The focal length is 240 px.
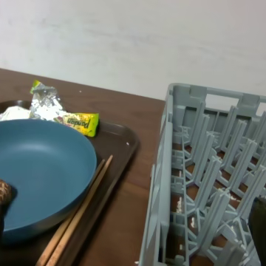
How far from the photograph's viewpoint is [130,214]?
0.302m

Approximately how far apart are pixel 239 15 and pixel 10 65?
60.8 centimetres

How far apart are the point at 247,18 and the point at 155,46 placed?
199 millimetres

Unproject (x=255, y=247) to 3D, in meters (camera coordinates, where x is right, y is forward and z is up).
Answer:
(0.044, 0.087, -0.041)

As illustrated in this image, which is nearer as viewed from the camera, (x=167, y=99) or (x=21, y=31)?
(x=167, y=99)

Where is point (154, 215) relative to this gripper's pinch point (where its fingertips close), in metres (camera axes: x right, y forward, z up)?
(0.021, 0.116, -0.038)

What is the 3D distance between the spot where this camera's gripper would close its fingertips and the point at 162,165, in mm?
140

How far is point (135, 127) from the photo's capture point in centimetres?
49.0

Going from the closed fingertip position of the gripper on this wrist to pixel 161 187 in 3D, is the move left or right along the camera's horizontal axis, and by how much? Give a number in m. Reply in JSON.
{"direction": "right", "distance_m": 0.026}

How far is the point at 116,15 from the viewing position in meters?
0.549

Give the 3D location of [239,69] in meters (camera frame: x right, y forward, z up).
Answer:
(0.240, 0.543, 0.144)

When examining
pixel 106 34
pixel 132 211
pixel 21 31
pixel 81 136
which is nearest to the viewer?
pixel 132 211

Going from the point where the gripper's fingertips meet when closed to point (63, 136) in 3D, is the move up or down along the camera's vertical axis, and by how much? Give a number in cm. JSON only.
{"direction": "up", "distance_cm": 2.9}

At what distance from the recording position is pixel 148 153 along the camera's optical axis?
0.416 meters

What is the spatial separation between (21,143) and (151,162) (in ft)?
0.679

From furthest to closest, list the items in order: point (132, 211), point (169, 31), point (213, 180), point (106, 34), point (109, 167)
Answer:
1. point (106, 34)
2. point (169, 31)
3. point (109, 167)
4. point (132, 211)
5. point (213, 180)

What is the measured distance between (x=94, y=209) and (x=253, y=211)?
0.772 ft

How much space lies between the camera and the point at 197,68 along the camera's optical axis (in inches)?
22.16

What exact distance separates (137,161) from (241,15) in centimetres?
37.4

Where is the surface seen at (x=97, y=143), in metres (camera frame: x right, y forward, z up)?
(-0.062, 0.420, -0.019)

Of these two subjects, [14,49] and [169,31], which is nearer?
[169,31]

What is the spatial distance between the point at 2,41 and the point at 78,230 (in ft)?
1.997

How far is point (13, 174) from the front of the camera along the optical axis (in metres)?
0.327

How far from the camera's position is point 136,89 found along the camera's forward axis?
2.050ft

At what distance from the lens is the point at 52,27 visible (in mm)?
598

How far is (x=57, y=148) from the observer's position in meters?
0.361

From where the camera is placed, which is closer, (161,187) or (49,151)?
(161,187)
